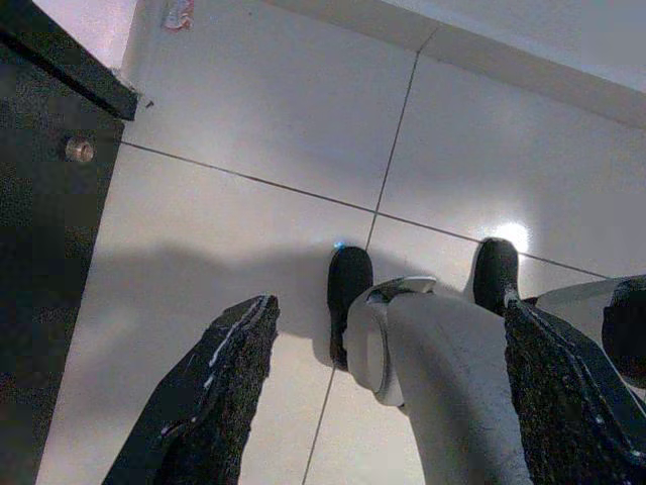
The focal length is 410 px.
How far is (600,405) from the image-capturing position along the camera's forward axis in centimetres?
7.1

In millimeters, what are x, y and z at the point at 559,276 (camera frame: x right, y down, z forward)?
(385, 53, 675)

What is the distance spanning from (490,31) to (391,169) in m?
0.227

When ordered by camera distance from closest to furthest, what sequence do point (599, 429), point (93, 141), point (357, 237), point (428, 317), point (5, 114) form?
1. point (599, 429)
2. point (428, 317)
3. point (5, 114)
4. point (93, 141)
5. point (357, 237)

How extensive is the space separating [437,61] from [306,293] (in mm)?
414

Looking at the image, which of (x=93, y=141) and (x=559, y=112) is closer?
(x=93, y=141)

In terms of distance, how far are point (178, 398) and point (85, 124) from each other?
20.11 inches

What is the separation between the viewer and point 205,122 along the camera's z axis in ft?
1.973

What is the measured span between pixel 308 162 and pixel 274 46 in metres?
0.177

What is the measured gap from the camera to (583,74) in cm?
58.2

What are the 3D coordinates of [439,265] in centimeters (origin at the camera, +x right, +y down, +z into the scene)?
(17.9, 3.3, 65.3)

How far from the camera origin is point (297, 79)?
24.09 inches

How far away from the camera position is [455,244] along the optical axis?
65.4 centimetres

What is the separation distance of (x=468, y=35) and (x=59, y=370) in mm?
744

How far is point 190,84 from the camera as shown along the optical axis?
595mm

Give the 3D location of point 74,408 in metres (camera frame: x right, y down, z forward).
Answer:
(-0.373, 0.242, 0.602)

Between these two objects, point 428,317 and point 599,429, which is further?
point 428,317

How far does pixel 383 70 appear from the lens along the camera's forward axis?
624 mm

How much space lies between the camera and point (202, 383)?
0.251 ft

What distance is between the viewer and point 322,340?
64.1cm

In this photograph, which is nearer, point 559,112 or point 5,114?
point 5,114

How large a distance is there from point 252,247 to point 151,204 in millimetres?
159

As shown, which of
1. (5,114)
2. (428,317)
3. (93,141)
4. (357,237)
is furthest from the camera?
(357,237)
